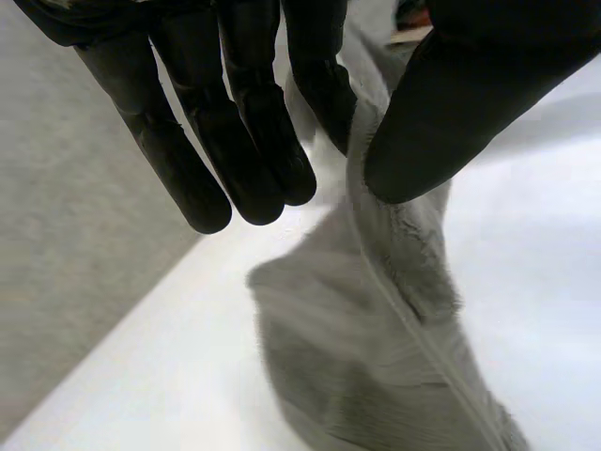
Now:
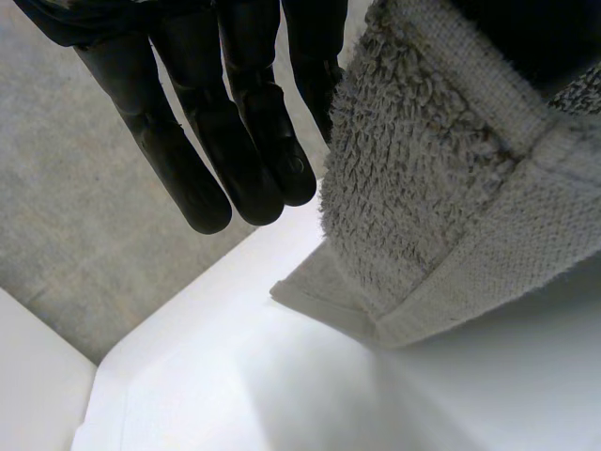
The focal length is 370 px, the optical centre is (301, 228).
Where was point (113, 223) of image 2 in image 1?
out of view
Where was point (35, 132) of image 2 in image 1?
out of view
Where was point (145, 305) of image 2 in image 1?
[14, 414]
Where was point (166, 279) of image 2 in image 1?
[38, 380]
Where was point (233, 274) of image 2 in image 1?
[108, 364]
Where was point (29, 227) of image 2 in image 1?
out of view
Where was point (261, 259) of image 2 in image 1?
[134, 344]
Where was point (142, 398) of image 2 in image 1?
out of view
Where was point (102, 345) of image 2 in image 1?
out of view
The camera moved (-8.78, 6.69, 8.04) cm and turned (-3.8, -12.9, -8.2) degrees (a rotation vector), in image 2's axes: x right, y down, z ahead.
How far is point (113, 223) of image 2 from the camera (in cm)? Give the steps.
Same point in image 1: out of view, so can't triangulate
Depth by eye ≈ 56.9 cm
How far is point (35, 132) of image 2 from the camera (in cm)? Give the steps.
Same point in image 1: out of view, so can't triangulate
Depth by eye ≈ 50.9 cm
